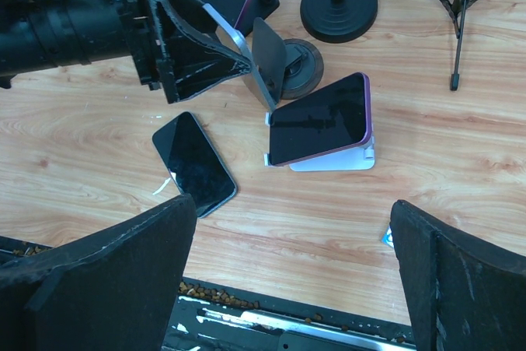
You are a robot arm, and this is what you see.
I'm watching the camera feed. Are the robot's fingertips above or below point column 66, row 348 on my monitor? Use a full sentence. In the frame, the robot's fingertips are above point column 66, row 348.
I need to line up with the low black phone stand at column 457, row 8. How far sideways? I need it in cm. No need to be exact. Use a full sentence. Laterally, the low black phone stand at column 457, row 8 lies away from the gripper tips by 20 centimetres right.
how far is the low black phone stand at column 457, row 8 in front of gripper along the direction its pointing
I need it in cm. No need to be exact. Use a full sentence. Moving straight along its axis, the tool tip reaches the level of the low black phone stand at column 457, row 8 after 35 centimetres.
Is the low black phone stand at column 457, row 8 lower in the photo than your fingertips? No.
